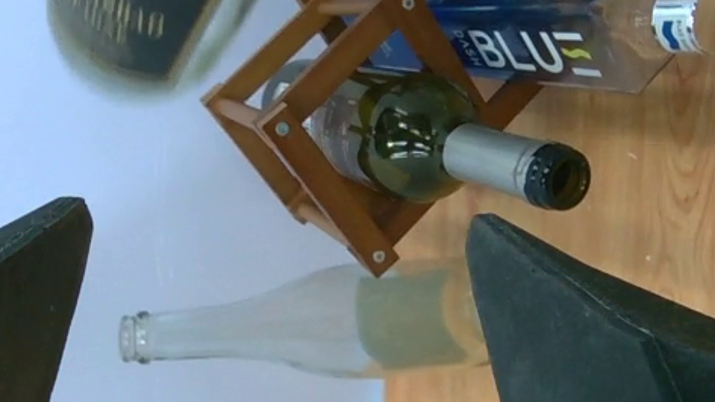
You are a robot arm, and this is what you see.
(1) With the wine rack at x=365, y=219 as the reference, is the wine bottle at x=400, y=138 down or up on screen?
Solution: Up.
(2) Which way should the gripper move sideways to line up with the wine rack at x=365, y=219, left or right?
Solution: Right.
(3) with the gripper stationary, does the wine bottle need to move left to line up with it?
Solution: Yes.
